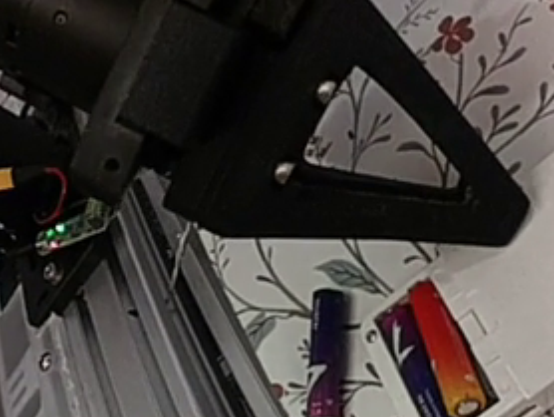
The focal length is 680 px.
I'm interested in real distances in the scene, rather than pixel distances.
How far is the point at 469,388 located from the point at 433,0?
6.45 inches

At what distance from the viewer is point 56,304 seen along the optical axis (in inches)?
13.71

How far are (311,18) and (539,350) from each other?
9.6 centimetres

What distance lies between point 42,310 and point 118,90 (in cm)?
25.1

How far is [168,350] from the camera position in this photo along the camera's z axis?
277mm

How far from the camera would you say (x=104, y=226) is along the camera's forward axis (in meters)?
0.346

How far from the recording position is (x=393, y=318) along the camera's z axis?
190 millimetres

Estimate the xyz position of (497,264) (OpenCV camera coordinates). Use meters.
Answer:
(0.058, 0.015, 0.173)

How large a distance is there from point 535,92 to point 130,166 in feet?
0.452

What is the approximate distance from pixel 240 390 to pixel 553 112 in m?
0.145

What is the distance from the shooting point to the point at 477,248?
17.9 cm

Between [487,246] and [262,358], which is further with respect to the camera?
[262,358]

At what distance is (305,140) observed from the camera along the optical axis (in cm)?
15.3

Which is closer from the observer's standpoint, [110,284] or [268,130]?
[268,130]

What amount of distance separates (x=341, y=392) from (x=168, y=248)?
128 mm

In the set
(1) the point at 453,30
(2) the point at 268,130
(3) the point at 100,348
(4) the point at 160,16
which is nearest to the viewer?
(4) the point at 160,16

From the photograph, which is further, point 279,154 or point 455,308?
point 455,308

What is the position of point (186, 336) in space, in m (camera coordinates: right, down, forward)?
(-0.038, 0.051, 0.274)

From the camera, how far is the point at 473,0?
0.247m

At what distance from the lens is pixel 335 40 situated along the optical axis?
14.5 centimetres

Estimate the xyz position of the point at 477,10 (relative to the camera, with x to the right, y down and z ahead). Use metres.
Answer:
(0.074, -0.076, 0.243)

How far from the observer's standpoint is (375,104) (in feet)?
0.840

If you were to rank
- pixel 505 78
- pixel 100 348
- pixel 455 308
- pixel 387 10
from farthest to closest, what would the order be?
1. pixel 100 348
2. pixel 387 10
3. pixel 505 78
4. pixel 455 308
